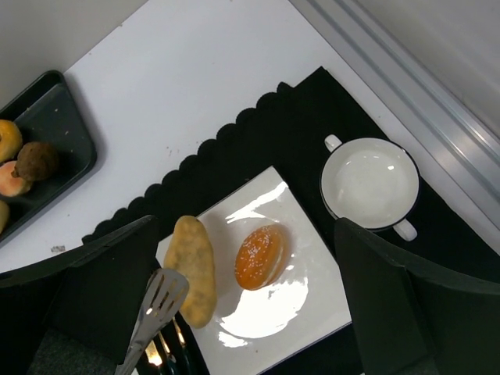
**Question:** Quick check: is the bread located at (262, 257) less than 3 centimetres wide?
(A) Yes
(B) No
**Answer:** B

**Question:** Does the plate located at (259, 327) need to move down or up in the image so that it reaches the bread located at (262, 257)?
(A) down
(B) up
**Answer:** B

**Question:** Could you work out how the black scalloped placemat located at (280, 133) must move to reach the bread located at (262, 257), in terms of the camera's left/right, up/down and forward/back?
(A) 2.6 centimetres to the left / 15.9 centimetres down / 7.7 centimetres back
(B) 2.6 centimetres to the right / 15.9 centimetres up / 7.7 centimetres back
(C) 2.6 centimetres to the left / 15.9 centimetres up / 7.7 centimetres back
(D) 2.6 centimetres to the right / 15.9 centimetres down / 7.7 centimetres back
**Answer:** A

